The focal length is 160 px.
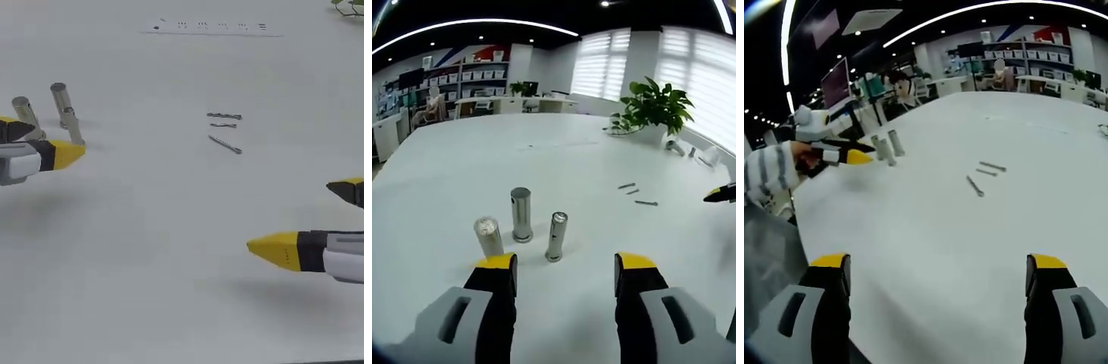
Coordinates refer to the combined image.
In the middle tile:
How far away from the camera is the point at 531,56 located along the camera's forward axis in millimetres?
3954

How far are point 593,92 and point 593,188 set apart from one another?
3.563 m

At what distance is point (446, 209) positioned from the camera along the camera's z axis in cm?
19.9

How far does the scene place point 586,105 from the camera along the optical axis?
3.328 m

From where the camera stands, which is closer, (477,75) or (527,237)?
(527,237)

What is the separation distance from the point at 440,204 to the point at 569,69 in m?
4.627

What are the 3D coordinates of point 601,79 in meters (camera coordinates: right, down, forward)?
(0.982, -2.217, 2.807)

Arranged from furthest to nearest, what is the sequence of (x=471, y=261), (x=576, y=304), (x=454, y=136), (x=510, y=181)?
(x=454, y=136)
(x=510, y=181)
(x=471, y=261)
(x=576, y=304)

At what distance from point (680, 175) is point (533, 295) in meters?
0.559

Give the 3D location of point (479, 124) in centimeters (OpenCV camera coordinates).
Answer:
(-34.2, -26.6, 64.5)

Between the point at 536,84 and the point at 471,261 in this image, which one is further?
the point at 536,84

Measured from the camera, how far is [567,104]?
290.9 centimetres

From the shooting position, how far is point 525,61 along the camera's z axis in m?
3.963

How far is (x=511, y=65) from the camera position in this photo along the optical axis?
383.2 centimetres

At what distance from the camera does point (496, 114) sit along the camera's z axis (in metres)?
2.909

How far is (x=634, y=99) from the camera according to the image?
24.90 inches

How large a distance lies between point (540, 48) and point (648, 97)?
5.309m
